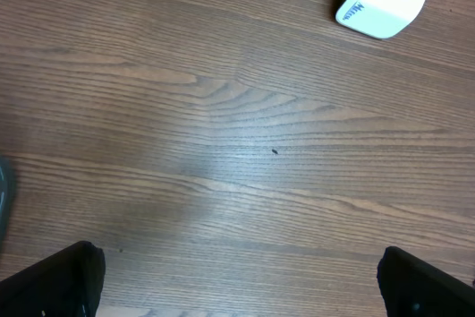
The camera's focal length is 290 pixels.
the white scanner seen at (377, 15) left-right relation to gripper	Right
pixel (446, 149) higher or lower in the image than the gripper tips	Higher
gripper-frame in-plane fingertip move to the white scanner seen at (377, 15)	17.1 cm to the right, 7.2 cm up
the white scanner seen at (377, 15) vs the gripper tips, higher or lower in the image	Higher
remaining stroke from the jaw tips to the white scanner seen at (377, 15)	32.8 cm
